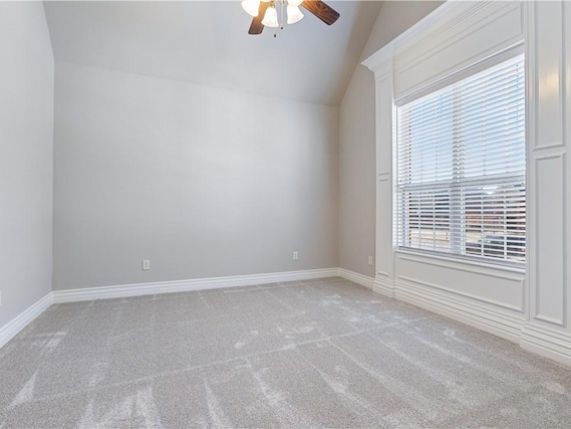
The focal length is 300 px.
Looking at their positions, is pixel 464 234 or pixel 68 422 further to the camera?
pixel 464 234

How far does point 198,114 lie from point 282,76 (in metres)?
1.28

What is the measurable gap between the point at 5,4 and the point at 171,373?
302 cm

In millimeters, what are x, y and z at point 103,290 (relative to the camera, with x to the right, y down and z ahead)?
(-2133, 895, 3571)

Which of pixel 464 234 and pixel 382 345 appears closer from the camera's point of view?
pixel 382 345

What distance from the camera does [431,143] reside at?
10.7 feet

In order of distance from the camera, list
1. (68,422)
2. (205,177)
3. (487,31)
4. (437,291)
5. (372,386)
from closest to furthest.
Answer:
(68,422)
(372,386)
(487,31)
(437,291)
(205,177)

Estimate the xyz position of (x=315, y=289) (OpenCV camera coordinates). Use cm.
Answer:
(40, 99, 398)

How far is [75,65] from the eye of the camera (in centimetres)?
346

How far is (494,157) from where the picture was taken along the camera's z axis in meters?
2.62

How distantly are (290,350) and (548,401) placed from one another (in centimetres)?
151

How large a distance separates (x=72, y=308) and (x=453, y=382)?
3525mm

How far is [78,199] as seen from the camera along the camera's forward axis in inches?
137

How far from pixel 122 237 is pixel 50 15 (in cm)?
242

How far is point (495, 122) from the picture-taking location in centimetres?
260

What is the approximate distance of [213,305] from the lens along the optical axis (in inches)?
130

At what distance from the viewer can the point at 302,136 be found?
183 inches

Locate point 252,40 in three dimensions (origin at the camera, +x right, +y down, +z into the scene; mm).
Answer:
(-408, -2145, 3738)

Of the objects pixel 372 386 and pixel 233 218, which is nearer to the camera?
pixel 372 386

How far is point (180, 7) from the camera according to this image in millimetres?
3277

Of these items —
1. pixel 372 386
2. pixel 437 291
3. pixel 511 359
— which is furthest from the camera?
pixel 437 291

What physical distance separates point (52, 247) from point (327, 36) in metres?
4.15

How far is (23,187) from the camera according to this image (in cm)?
268
